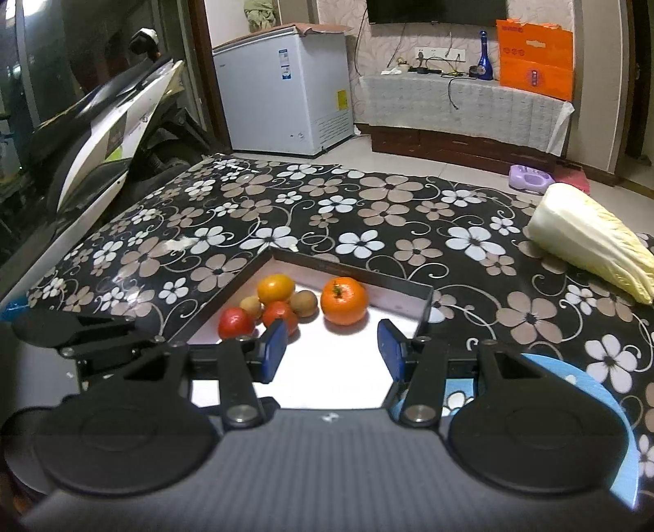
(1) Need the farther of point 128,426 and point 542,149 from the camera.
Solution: Point 542,149.
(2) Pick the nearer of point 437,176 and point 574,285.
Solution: Point 574,285.
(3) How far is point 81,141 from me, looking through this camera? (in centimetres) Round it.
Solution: 77 centimeters.
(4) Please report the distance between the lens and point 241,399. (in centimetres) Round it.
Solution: 6 centimeters.
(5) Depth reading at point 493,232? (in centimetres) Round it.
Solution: 36 centimeters.
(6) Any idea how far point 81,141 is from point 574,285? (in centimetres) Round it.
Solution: 137 centimeters.
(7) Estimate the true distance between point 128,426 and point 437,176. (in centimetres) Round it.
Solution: 169 centimeters.
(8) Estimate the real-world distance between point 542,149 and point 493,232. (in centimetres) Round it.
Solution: 140 centimeters.
